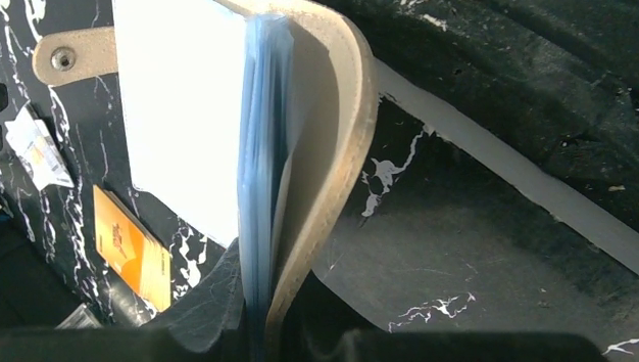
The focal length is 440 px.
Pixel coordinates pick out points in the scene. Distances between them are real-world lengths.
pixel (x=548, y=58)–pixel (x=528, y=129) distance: 2.1 centimetres
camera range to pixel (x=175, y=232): 25.7 centimetres
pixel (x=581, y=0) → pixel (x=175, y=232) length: 22.2 centimetres
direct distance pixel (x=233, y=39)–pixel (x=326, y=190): 5.9 centimetres
